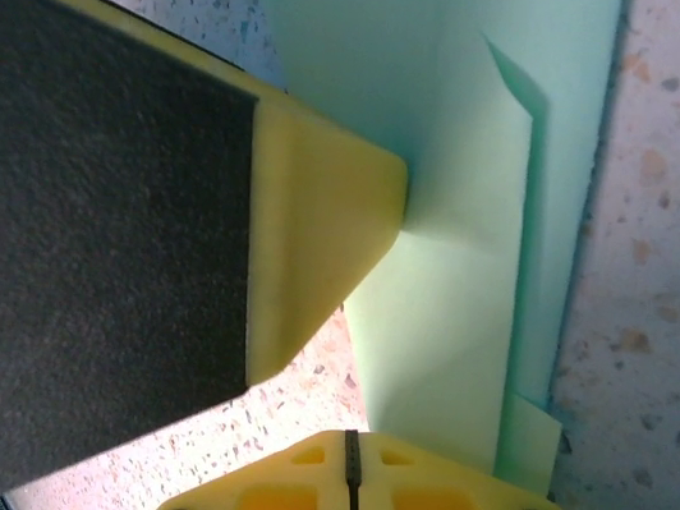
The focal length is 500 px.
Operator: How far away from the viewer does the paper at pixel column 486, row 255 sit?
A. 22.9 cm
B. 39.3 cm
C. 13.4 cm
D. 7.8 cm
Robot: D. 7.8 cm
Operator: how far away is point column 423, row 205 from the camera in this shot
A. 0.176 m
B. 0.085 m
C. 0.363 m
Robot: B. 0.085 m
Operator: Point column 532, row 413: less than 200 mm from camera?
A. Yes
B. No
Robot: A. Yes
